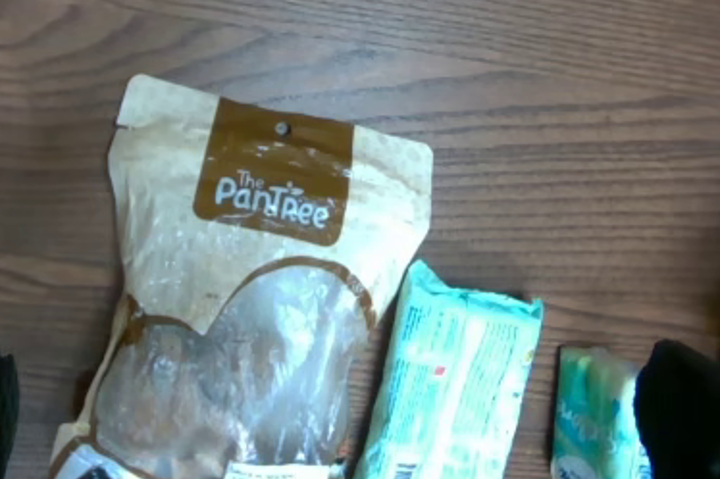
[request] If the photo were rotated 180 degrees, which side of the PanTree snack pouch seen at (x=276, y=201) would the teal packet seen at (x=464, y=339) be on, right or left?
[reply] left
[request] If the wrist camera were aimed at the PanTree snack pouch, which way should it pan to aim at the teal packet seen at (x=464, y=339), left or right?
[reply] right
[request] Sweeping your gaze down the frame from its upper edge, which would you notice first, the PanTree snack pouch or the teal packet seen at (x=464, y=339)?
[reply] the PanTree snack pouch
